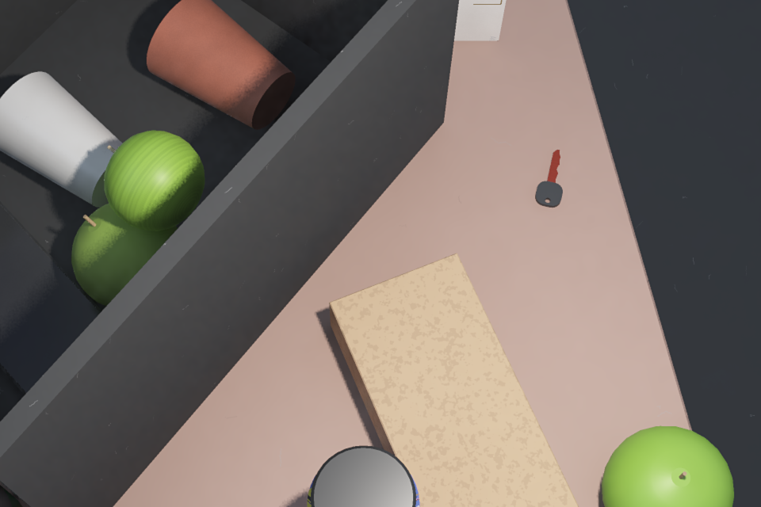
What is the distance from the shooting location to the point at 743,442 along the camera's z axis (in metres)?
1.624

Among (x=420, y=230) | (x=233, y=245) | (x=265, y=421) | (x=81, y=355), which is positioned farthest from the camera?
(x=420, y=230)

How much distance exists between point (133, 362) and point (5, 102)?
0.884ft

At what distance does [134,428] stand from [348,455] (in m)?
0.140

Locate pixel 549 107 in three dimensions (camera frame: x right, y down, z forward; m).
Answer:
(0.128, -0.110, 0.972)

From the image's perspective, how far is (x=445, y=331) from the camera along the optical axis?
2.796 ft

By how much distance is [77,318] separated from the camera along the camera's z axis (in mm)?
890

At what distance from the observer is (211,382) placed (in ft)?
2.846

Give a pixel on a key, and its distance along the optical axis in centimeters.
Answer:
(550, 185), 94.3 centimeters

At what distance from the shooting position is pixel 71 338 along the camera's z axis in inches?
34.82

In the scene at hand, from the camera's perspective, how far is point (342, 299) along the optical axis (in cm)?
86.0

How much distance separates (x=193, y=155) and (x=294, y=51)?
194mm

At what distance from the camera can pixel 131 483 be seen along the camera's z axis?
33.69 inches

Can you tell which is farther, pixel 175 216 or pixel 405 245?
pixel 405 245

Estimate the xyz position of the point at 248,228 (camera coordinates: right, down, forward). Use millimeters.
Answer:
(-76, -14, 744)

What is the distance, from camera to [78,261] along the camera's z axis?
0.854m

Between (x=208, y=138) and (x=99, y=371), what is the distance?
31.0cm
